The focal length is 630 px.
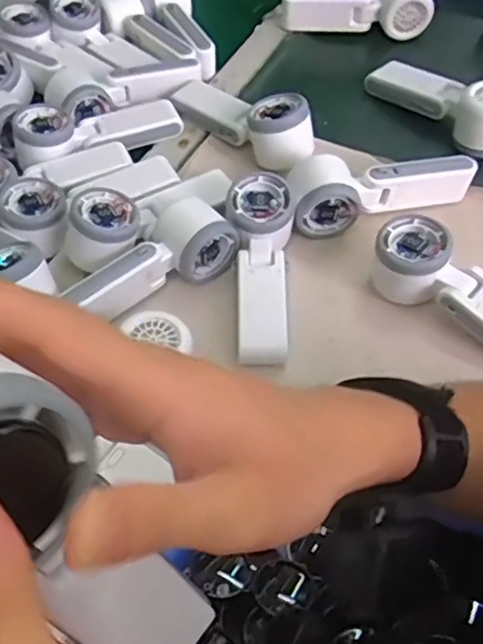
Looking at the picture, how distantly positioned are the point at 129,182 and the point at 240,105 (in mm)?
140

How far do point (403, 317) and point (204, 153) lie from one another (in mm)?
276

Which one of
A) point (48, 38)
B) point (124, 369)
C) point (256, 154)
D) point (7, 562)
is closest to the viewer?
point (7, 562)

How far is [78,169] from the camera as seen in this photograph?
1.982ft

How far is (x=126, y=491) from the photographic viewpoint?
16.9 cm

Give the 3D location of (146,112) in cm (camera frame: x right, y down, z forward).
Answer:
(-9.8, -21.5, 64.9)

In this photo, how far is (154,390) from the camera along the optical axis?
19.1 centimetres

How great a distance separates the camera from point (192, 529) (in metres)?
0.18

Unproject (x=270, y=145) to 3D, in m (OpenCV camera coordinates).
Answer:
(0.028, -0.167, 0.606)

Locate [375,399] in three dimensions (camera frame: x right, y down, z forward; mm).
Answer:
(58, 34, 277)

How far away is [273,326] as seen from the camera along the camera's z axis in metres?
0.50

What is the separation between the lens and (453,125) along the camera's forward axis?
0.63 m

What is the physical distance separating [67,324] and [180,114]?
0.52 m

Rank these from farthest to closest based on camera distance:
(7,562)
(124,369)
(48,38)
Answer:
(48,38) > (124,369) > (7,562)

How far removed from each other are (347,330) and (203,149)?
0.866 ft

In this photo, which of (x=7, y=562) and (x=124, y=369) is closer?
(x=7, y=562)

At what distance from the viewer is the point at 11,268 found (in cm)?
48.6

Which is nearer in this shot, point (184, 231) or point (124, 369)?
point (124, 369)

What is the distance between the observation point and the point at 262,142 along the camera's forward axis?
0.61 metres

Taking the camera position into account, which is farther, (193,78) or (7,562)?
(193,78)

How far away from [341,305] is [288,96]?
214 mm

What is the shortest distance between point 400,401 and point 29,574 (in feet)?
0.60

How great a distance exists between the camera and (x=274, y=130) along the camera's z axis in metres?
0.59
